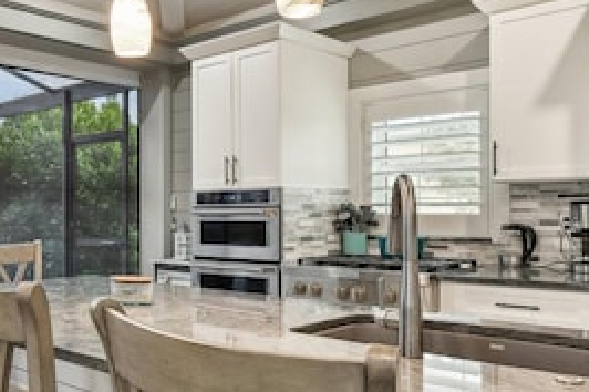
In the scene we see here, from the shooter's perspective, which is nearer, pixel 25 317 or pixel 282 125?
pixel 25 317

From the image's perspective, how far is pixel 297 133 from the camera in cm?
434

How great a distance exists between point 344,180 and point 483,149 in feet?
3.13

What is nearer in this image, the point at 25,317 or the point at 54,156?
the point at 25,317

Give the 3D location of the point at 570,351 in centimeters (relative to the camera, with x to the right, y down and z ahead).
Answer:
(67, 39, 179)

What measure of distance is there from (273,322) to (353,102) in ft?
10.1

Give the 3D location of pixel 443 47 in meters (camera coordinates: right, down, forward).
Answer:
(0.89, -0.92, 4.39)

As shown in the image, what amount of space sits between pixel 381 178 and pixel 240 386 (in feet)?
13.2

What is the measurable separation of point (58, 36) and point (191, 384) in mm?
4420

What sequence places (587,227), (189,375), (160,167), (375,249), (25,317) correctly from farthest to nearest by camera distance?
(160,167), (375,249), (587,227), (25,317), (189,375)

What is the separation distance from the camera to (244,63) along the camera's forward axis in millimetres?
4430

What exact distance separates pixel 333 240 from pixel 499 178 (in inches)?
50.6

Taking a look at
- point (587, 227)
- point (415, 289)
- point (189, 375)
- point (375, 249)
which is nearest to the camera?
point (189, 375)

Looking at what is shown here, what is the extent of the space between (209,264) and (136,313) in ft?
8.32

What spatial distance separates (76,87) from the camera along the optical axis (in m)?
5.48

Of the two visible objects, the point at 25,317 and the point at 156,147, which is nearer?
the point at 25,317

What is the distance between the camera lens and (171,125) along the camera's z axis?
18.5 ft

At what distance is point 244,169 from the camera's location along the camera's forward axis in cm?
446

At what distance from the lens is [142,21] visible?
2184 mm

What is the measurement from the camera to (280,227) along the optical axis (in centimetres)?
422

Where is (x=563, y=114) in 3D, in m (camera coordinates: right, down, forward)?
(1.30, -0.40, 3.57)

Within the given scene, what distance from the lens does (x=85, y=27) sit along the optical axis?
4.79 metres

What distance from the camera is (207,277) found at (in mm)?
4642
